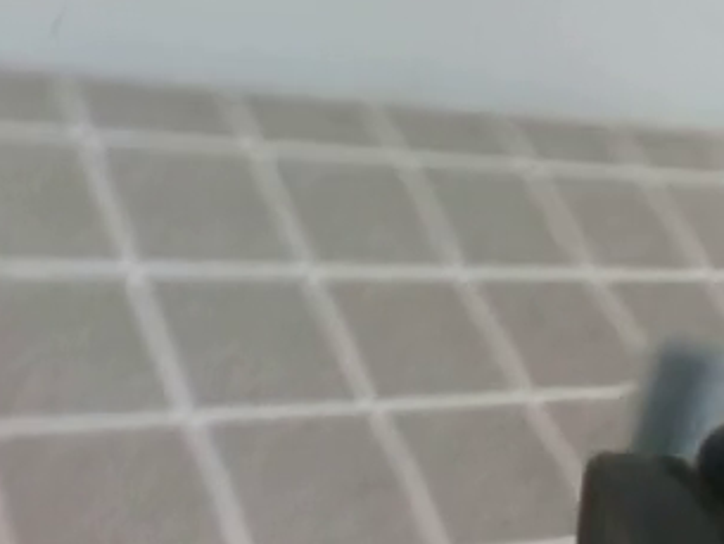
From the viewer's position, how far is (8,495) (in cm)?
26.2

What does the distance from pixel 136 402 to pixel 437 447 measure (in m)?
0.073

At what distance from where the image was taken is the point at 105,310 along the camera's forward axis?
0.306 metres

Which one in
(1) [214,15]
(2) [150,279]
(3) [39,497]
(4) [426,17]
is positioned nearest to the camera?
(3) [39,497]

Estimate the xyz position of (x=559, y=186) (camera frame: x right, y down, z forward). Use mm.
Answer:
(57, -25, 428)

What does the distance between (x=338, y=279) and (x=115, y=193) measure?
0.192 feet

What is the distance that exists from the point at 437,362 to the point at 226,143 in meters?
0.078

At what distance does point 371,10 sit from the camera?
391mm

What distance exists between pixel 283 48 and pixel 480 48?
6.7 cm

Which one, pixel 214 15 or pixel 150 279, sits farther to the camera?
pixel 214 15

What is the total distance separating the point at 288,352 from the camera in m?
0.324

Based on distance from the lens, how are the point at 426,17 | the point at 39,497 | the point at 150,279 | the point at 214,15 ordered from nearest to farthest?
the point at 39,497 → the point at 150,279 → the point at 214,15 → the point at 426,17

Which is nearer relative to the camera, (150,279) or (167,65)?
(150,279)

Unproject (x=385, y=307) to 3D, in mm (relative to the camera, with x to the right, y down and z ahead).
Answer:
(6, 9, 351)

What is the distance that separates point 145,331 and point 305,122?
102 millimetres

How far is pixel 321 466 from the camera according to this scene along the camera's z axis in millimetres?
305

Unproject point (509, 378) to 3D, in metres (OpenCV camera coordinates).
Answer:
(0.036, 0.026, 0.355)

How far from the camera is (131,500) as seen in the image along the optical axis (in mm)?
275

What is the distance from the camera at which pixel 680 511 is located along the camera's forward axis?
0.105 meters

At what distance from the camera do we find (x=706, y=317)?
41.6 centimetres

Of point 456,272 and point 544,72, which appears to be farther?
point 544,72

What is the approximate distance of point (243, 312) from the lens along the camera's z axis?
12.83 inches

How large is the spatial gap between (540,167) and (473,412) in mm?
113
